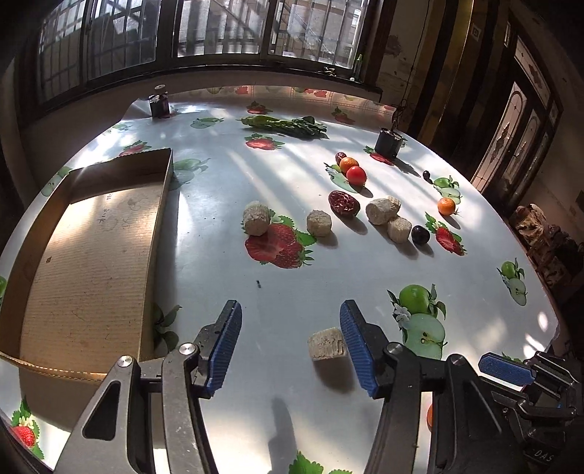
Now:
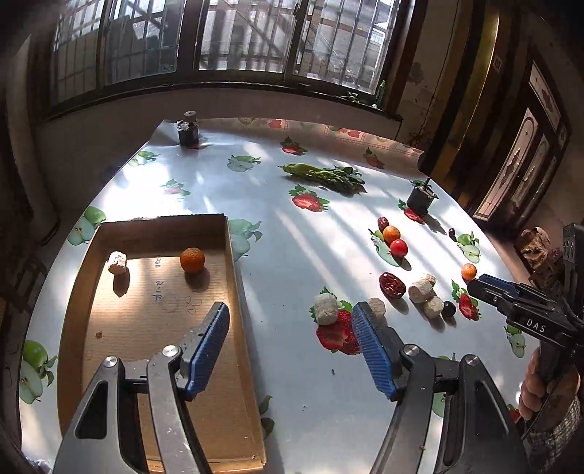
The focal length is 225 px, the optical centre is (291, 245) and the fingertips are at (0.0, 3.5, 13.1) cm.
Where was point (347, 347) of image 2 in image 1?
[281, 260]
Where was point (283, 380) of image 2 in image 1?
[198, 290]
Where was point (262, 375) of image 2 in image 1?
[176, 284]
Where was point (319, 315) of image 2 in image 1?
[245, 221]
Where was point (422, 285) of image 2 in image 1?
[380, 202]
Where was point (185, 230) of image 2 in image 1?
[137, 168]
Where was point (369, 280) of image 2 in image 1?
[317, 201]
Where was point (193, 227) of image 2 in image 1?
[143, 164]
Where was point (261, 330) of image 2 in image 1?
[186, 241]
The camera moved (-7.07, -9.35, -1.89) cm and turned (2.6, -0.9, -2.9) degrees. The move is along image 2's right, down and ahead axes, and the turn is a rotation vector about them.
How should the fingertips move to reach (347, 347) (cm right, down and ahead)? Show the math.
In image 1: (281, 260)
Lens distortion: too large to triangulate
Estimated depth: about 23.2 cm
Right of the camera: about 6.4 cm
Down from the camera: about 11.6 cm
Offset = (right, down, depth) - fingertips = (6.4, 11.6, 23.2) - (0.0, 3.5, 13.1) = (6.4, 8.1, 10.1) cm
Between the fingers? no
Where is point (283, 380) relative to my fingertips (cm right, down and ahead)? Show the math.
In image 1: (198, 290)
Lens distortion: too large to triangulate
Estimated depth: about 19.6 cm
Right of the camera: about -0.8 cm
Down from the camera: about 13.4 cm
Offset = (right, down, depth) - fingertips = (-0.8, 13.4, 19.6) - (0.0, 3.5, 13.1) = (-0.8, 9.9, 6.5) cm
Between the fingers? no
